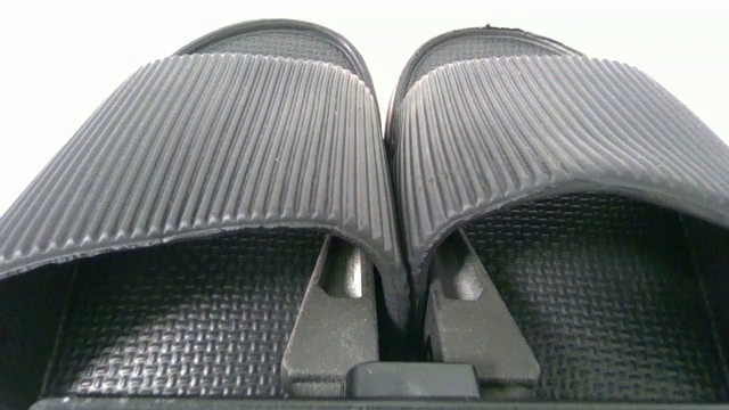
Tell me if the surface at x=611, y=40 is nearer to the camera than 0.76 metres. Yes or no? yes
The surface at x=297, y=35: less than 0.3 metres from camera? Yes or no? yes
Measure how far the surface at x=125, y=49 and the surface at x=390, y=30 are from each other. around 0.271 metres
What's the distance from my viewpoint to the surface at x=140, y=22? around 0.397 metres
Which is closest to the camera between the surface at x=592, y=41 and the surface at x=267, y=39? the surface at x=267, y=39
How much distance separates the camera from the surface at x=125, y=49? around 0.378 metres
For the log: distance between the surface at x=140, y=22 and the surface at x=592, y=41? around 0.453 metres
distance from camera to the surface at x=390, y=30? around 0.340 metres
